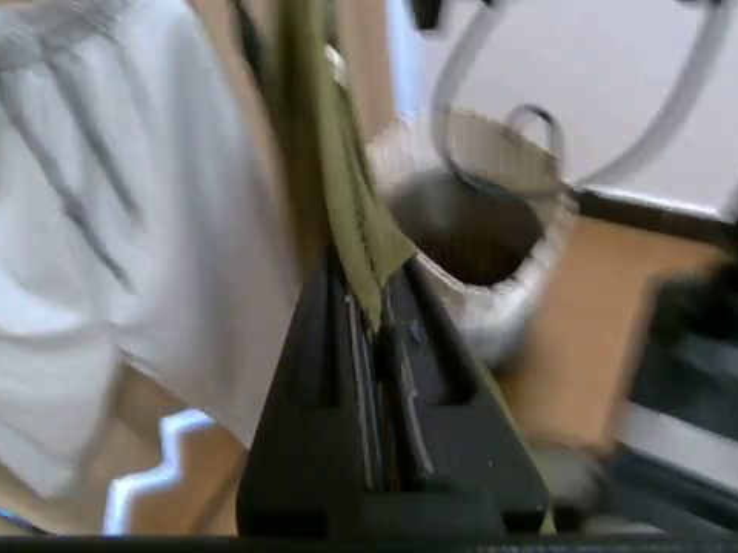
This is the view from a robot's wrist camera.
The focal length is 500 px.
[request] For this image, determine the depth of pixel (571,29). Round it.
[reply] It's roughly 1.19 m from the lens.
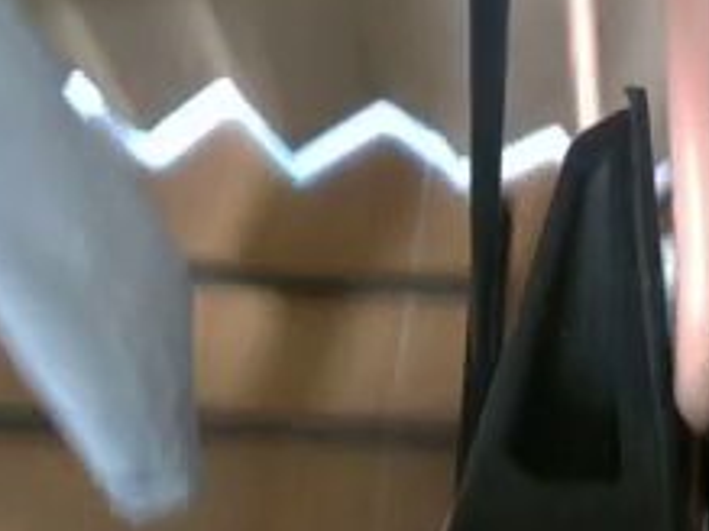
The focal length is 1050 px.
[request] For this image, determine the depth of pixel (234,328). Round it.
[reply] It's roughly 1.09 m from the lens.
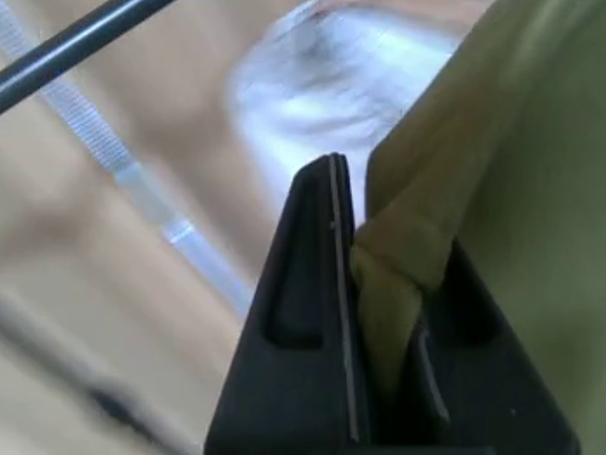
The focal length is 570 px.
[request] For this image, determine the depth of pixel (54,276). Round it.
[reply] It's roughly 0.71 m from the lens.
